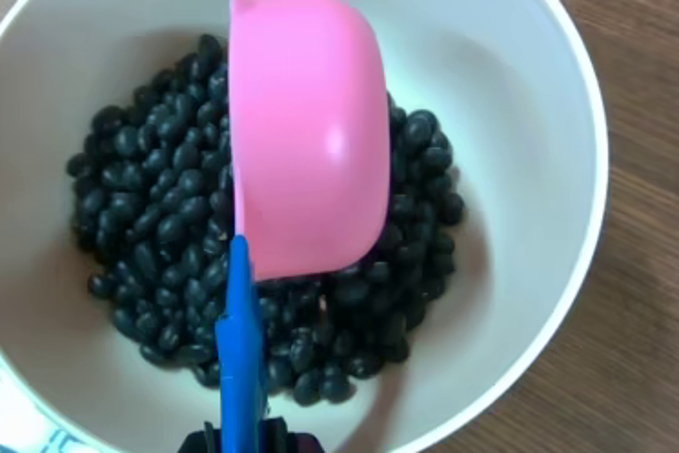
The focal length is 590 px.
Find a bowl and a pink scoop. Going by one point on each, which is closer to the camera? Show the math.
Bowl: at (486, 62), depth ~ 17.4 cm
Pink scoop: at (308, 90), depth ~ 12.5 cm
Compare the depths: 12.5 < 17.4
Answer: pink scoop
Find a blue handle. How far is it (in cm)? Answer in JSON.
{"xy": [239, 335], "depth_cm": 9.1}
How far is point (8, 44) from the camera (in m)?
0.173
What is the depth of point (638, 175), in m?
0.230
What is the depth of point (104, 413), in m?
0.149
